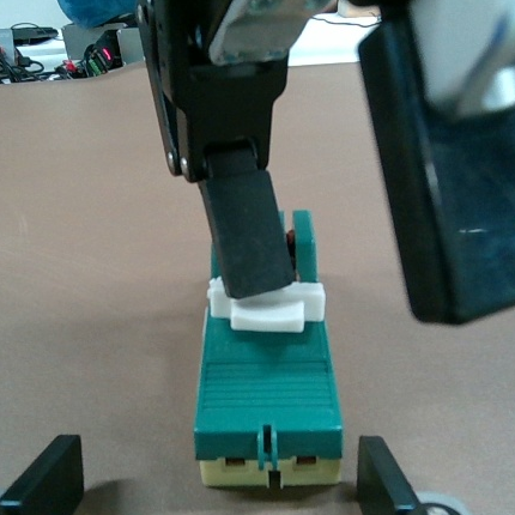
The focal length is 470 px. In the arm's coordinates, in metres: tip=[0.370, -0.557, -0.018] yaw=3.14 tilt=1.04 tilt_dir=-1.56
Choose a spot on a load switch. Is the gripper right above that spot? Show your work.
Load switch: at (270, 383)
Going straight down, the gripper lands at: (218, 463)
Gap right in the image ≈ 0.019 m
Gap up in the image ≈ 0.003 m
Image right, in the arm's axes = (cos(yaw), sin(yaw)) = (cos(3.14), sin(3.14)) = (-1.000, 0.002)
Image up, in the arm's axes = (-sin(yaw), cos(yaw)) = (-0.002, -1.000)
Move = gap right × image right + gap up × image up = 0.019 × (-1.000, 0.002) + 0.003 × (-0.002, -1.000) = (-0.019, -0.003) m
New position = tip + move = (0.370, -0.557) + (-0.019, -0.003) = (0.351, -0.560) m
Length of the move = √((-0.019)² + (-0.003)²) = 0.019 m
Lined up (within 0.02 m)? 0.019 < 0.02, so yes
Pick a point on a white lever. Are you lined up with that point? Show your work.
White lever: at (264, 310)
Going straight down, the gripper lands at: (218, 463)
Gap right in the image ≈ 0.018 m
Gap up in the image ≈ 0.022 m
Image right, in the arm's axes = (cos(yaw), sin(yaw)) = (cos(3.14), sin(3.14)) = (-1.000, 0.002)
Image up, in the arm's axes = (-sin(yaw), cos(yaw)) = (-0.002, -1.000)
Move = gap right × image right + gap up × image up = 0.018 × (-1.000, 0.002) + 0.022 × (-0.002, -1.000) = (-0.018, -0.022) m
New position = tip + move = (0.370, -0.557) + (-0.018, -0.022) = (0.352, -0.579) m
Length of the move = √((-0.018)² + (-0.022)²) = 0.028 m
Lined up (within 0.02 m)? 0.028 ≥ 0.02, so no
